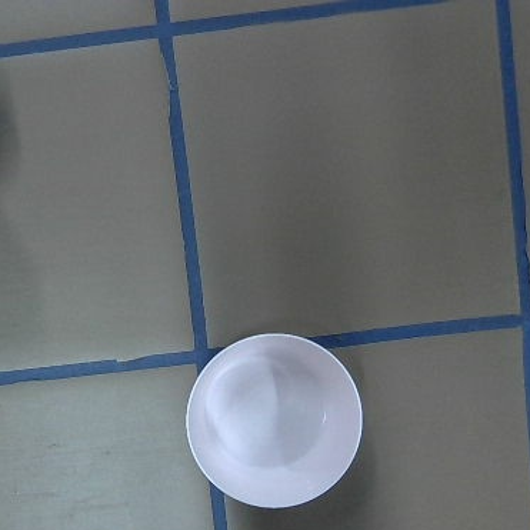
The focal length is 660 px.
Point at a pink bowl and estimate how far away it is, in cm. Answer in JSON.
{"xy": [275, 419], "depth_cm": 49.2}
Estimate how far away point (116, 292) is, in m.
0.491
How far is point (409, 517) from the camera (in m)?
0.496
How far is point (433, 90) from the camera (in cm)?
47.7
